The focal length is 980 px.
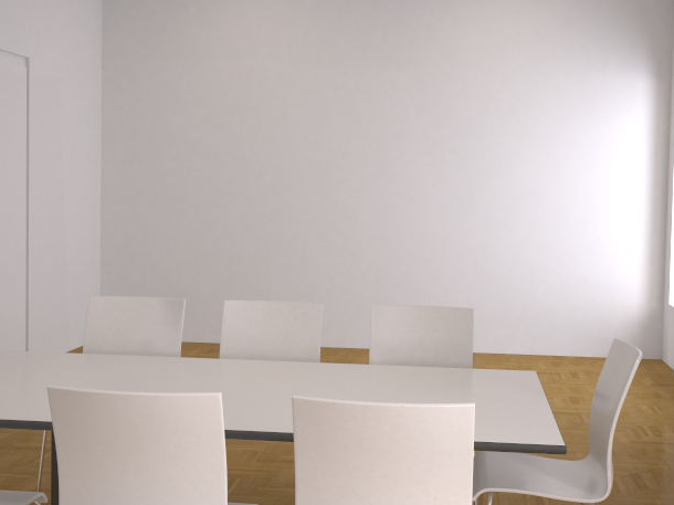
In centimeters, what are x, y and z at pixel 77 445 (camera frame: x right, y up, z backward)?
(-70, -52, -268)

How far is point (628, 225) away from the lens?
28.4 ft

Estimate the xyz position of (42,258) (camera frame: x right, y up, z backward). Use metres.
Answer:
(-2.39, -0.04, -8.03)

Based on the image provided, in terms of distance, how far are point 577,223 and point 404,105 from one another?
6.16 ft

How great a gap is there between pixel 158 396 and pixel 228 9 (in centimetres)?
696

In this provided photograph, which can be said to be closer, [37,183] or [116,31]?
[37,183]

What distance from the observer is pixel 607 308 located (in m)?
8.72

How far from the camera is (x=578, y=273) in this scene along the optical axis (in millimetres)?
8734

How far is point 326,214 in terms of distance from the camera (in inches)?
354

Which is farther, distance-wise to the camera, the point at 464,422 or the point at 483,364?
the point at 483,364

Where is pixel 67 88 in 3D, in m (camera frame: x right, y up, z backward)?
(-2.30, 1.40, -8.43)

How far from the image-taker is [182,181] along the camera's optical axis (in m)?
9.15

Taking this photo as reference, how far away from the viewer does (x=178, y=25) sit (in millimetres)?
9061

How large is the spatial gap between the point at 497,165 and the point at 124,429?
6586mm

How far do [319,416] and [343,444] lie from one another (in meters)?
0.10

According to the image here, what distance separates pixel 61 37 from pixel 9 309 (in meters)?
2.39

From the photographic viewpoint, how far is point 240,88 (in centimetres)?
903

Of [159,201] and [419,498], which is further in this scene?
[159,201]

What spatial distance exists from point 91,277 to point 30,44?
2329 mm

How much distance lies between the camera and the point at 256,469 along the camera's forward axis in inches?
202

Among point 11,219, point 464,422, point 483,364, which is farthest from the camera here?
point 483,364

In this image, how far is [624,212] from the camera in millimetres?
8645

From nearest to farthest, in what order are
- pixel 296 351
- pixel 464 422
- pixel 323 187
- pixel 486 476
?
pixel 464 422 < pixel 486 476 < pixel 296 351 < pixel 323 187
